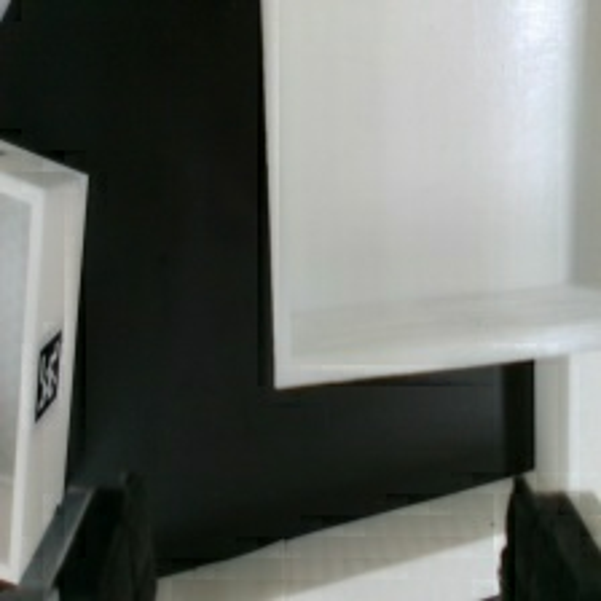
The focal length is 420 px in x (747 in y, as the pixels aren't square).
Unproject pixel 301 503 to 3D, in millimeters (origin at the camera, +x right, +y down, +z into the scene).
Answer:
(-2, 67, 245)

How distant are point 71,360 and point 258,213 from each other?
106 mm

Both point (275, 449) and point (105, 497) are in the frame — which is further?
point (275, 449)

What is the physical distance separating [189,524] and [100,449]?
53mm

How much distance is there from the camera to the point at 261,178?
0.220 m

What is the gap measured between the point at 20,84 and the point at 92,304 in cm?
6.8

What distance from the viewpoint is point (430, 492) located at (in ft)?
0.818

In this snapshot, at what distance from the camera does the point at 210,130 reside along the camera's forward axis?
0.215 meters

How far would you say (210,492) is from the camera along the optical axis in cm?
24.0

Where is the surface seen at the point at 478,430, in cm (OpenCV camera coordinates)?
(10.1, 4.4, 24.7)

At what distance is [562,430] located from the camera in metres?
0.229

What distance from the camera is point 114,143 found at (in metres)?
0.213

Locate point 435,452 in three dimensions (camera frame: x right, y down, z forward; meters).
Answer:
(0.076, 0.051, 0.247)

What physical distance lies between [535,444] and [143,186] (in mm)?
234

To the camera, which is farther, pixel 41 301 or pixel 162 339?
pixel 162 339

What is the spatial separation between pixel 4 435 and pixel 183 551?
101 millimetres

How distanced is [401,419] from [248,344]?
0.090 m

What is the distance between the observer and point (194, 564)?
0.801ft

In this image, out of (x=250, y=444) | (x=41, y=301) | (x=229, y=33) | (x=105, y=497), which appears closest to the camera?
(x=105, y=497)

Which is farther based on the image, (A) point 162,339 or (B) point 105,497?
(A) point 162,339

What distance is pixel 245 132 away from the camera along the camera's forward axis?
8.54 inches

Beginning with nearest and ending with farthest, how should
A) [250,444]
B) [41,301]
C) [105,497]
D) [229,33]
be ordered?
[105,497], [41,301], [229,33], [250,444]

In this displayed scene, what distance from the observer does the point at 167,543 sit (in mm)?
242
